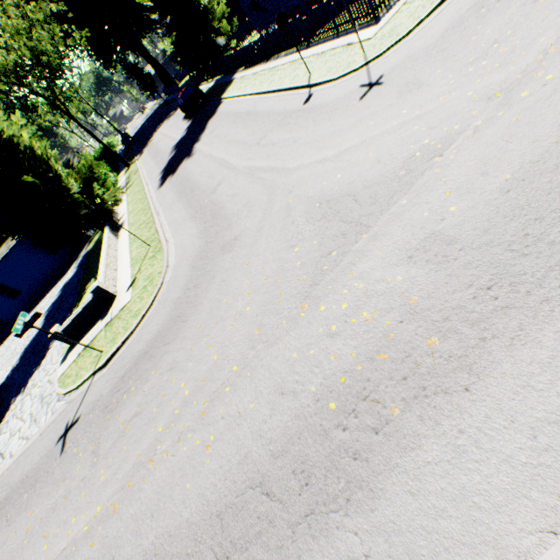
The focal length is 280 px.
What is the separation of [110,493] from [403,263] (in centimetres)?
729

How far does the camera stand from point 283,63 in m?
15.8

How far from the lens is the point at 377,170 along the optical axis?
6164 millimetres

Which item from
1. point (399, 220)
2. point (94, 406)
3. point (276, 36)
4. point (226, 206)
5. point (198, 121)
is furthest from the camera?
point (198, 121)

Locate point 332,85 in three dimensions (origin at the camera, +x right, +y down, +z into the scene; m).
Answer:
(1.90, -7.09, 10.20)

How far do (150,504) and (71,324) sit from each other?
29.9 ft

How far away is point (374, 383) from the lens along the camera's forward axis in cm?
383

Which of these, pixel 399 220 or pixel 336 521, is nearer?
pixel 336 521

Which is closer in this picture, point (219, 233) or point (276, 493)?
point (276, 493)

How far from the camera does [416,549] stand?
2.77 m

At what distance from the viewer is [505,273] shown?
3600 millimetres

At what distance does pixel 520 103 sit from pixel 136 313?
36.2 ft

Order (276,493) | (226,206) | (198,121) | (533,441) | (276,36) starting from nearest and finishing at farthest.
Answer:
1. (533,441)
2. (276,493)
3. (226,206)
4. (276,36)
5. (198,121)

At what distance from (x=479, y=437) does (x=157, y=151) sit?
102 feet

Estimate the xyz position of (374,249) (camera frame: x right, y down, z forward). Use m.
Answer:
(1.70, -0.55, 5.06)

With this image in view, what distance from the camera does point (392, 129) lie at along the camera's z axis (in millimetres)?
6629

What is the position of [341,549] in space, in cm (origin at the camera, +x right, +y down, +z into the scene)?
(69, 299, 311)

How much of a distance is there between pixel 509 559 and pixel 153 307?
30.3 ft

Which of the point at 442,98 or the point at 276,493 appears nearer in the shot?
the point at 276,493

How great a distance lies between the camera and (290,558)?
3.34 meters

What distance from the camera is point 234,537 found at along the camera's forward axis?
3854mm

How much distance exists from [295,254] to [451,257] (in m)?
3.10

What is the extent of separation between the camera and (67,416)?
866 cm
